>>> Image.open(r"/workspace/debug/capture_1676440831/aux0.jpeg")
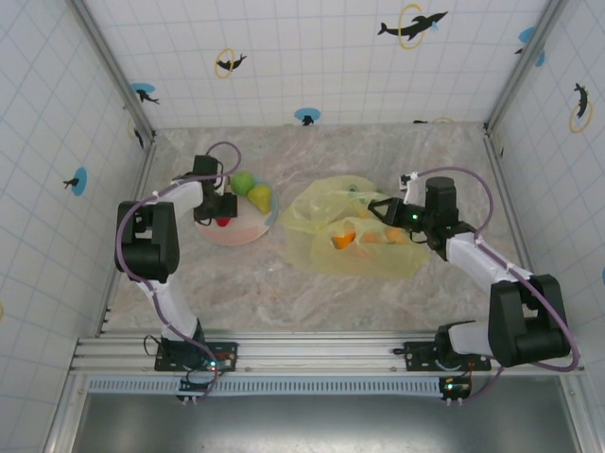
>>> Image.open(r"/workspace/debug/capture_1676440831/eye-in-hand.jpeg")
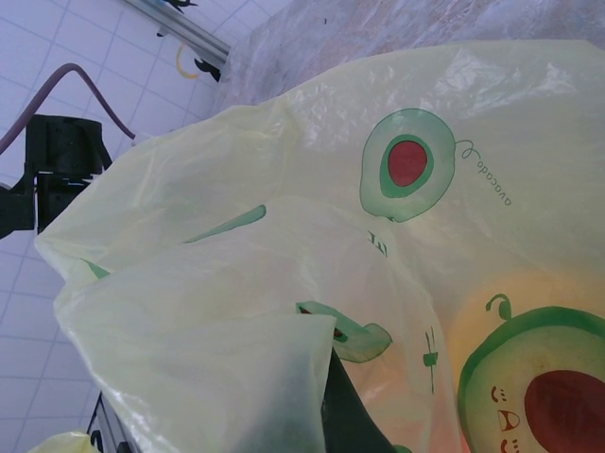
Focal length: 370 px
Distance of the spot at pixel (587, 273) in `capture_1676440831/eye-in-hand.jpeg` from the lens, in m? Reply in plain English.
Measured from the camera, the spot at pixel (587, 273) in `capture_1676440831/eye-in-hand.jpeg` is 0.175 metres away.
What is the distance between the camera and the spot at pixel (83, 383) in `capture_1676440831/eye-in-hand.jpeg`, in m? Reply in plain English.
The distance from the camera to the spot at pixel (83, 383) in `capture_1676440831/eye-in-hand.jpeg` is 0.720 metres.
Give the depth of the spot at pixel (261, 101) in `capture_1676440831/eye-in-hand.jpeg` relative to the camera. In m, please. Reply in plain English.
The camera sees the spot at pixel (261, 101) in `capture_1676440831/eye-in-hand.jpeg` at a depth of 0.561 metres.
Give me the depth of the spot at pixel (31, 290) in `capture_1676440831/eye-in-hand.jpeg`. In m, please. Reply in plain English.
The scene depth at the spot at pixel (31, 290) in `capture_1676440831/eye-in-hand.jpeg` is 0.660 metres.
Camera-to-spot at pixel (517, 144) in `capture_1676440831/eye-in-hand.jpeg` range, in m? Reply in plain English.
From where the picture was taken, the spot at pixel (517, 144) in `capture_1676440831/eye-in-hand.jpeg` is about 0.202 metres away.
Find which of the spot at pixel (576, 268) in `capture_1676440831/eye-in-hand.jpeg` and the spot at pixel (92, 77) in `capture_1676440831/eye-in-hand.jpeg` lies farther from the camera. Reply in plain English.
Of the spot at pixel (576, 268) in `capture_1676440831/eye-in-hand.jpeg` and the spot at pixel (92, 77) in `capture_1676440831/eye-in-hand.jpeg`, the camera is farther from the spot at pixel (92, 77) in `capture_1676440831/eye-in-hand.jpeg`.
